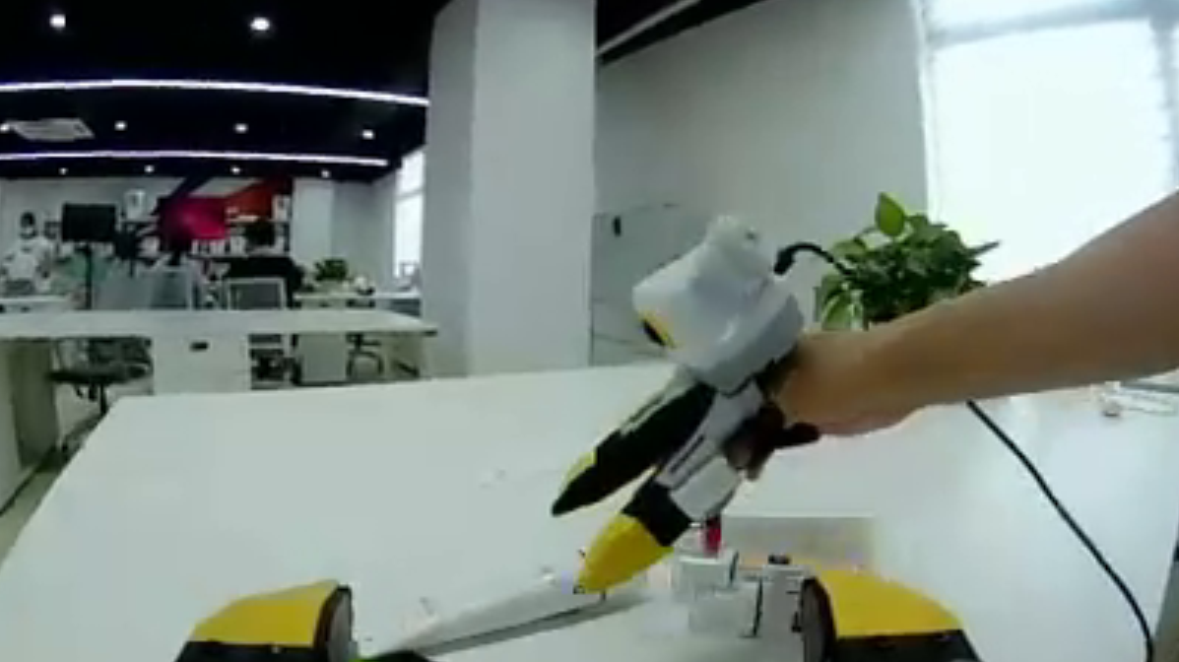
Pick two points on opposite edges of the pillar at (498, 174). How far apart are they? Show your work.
True span ≈ 88.2 cm
Edge pixels: (426, 172), (591, 178)
Apparent span = √((591 − 426)² + (178 − 172)²) = 165 px
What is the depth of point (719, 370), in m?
0.300
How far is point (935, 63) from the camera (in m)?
2.261
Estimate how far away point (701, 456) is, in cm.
29.5
